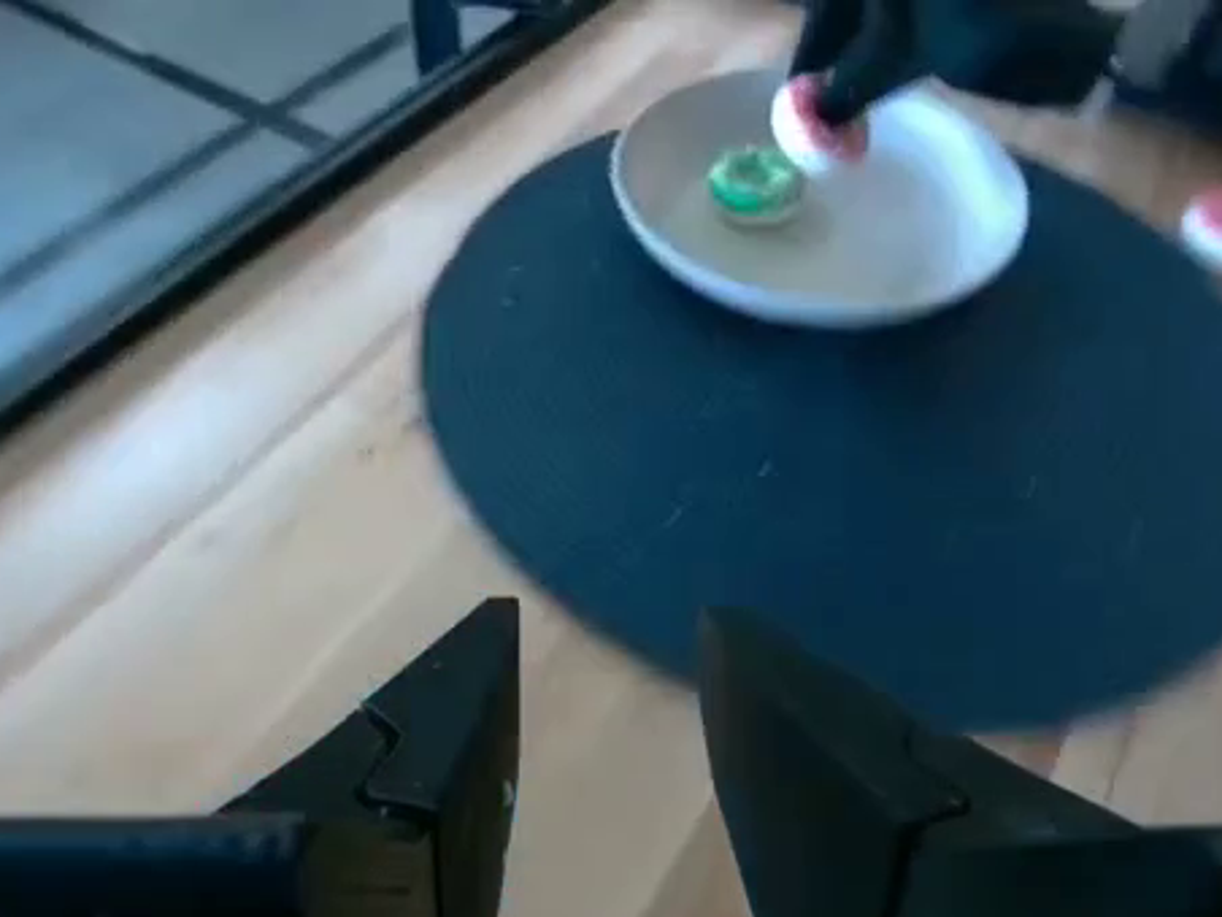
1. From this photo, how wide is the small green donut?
around 2 inches
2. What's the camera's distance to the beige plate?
around 17 inches
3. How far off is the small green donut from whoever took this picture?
around 17 inches
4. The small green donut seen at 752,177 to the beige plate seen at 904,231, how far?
around 3 inches
